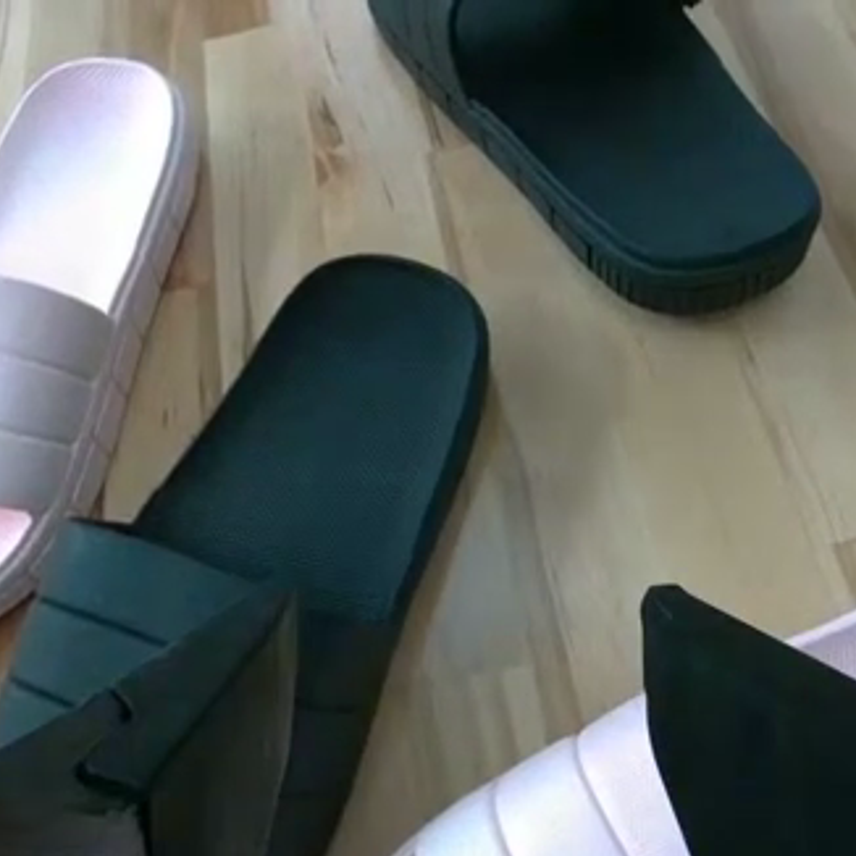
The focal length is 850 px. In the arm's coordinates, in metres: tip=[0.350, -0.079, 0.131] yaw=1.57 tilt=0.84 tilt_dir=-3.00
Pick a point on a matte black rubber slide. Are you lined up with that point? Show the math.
Matte black rubber slide: pixel (584, 82)
Where the gripper would land if lowered vertically: (519, 769)
Offset right in the picture ≈ 0.039 m
Offset up in the picture ≈ 0.239 m
Picture right, in the arm's axes = (cos(yaw), sin(yaw)) = (cos(1.57), sin(1.57)) = (0.001, 1.000)
Picture up, in the arm's axes = (-sin(yaw), cos(yaw)) = (-1.000, 0.001)
Move = offset right × picture right + offset up × picture up = 0.039 × (0.001, 1.000) + 0.239 × (-1.000, 0.001) = (-0.239, 0.039) m
Target = tip + move = (0.350, -0.079) + (-0.239, 0.039) = (0.111, -0.040) m
Distance to move = √((-0.239)² + 0.039²) = 0.242 m
Lined up (within 0.02 m)? 0.242 ≥ 0.02, so no
